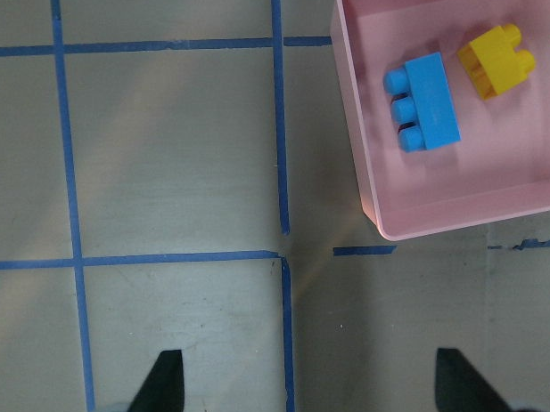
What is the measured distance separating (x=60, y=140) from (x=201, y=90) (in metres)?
0.169

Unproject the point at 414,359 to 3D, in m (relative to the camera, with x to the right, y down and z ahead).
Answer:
(0.169, 0.185, 0.497)

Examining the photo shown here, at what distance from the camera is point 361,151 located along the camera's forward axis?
393 mm

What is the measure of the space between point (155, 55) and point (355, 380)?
1.454ft

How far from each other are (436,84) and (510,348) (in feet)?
1.081

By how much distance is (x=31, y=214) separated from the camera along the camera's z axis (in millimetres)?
474

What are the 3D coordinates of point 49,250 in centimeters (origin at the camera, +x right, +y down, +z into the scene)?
(-26.0, 5.1, 47.8)

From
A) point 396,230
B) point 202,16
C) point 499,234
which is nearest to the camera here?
point 396,230

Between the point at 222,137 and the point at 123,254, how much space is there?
17.8 centimetres

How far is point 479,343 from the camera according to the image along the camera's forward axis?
0.496 m

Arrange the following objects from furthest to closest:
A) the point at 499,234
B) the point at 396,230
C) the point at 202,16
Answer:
the point at 499,234 > the point at 202,16 > the point at 396,230

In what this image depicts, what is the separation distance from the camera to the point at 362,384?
50.0cm

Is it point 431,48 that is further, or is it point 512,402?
point 512,402

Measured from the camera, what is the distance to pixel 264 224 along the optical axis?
18.82 inches

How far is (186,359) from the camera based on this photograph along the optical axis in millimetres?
494

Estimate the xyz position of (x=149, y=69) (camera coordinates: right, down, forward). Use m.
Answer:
(-0.139, -0.151, 0.458)

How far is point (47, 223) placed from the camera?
0.475 metres

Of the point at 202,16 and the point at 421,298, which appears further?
the point at 421,298

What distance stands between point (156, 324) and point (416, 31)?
17.60 inches

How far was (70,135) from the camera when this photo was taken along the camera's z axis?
465 millimetres

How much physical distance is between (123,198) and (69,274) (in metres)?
0.110

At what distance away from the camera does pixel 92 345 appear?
491 mm

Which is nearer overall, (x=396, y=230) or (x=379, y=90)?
(x=396, y=230)
